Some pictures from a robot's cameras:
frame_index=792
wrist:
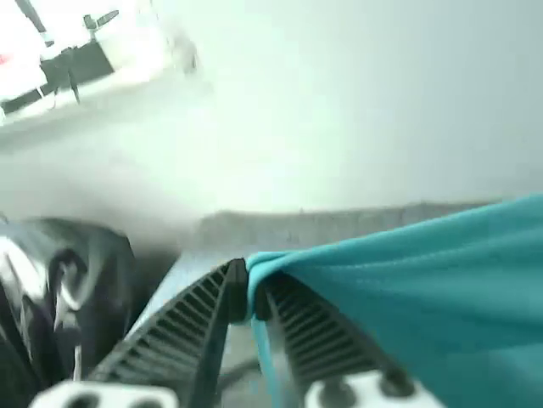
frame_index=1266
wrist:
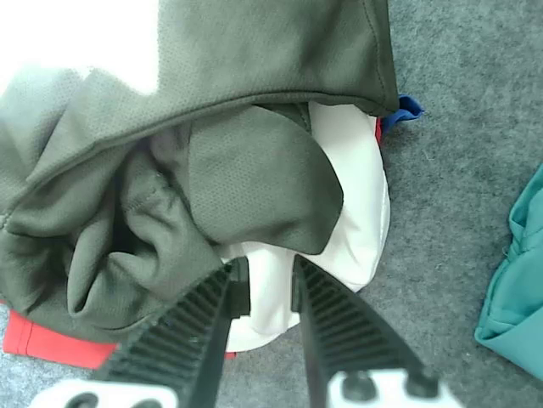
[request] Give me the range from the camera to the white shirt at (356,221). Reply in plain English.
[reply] Estimated at 18.4 cm.
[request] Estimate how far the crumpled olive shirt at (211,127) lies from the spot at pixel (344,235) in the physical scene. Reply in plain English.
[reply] That's roughly 8.7 cm.
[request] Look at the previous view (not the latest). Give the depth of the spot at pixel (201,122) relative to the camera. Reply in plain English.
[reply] Close to 58.1 cm.
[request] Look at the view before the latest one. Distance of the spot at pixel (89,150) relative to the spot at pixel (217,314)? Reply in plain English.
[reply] I get 68.8 cm.
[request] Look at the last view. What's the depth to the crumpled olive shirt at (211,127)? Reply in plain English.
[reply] Roughly 13.9 cm.
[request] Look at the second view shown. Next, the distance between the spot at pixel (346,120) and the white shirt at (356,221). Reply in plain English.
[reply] ~4.8 cm
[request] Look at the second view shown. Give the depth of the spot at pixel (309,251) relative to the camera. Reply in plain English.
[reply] Depth: 13.7 cm.
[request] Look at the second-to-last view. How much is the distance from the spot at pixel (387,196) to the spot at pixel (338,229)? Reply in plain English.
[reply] 8.3 cm
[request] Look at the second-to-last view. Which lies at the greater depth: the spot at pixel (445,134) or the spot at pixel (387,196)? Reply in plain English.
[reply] The farther one is the spot at pixel (387,196).
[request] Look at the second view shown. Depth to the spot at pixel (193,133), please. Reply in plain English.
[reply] I'd estimate 14.0 cm.
